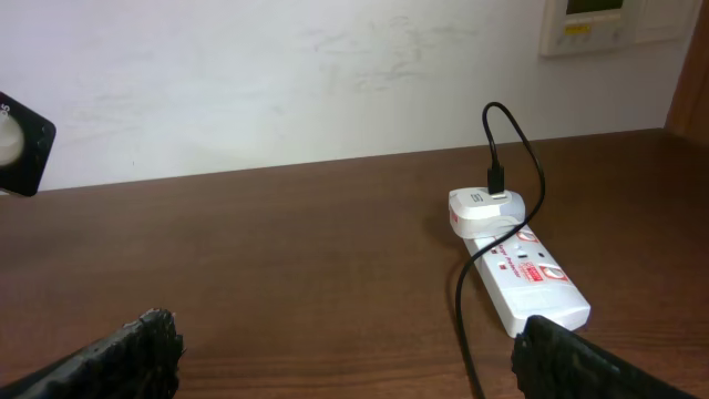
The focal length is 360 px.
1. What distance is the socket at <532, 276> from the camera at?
0.303 m
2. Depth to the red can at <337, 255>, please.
no red can in view
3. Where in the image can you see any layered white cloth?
not in view
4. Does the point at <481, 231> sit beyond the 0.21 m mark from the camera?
yes
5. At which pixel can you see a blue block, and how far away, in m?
no blue block in view
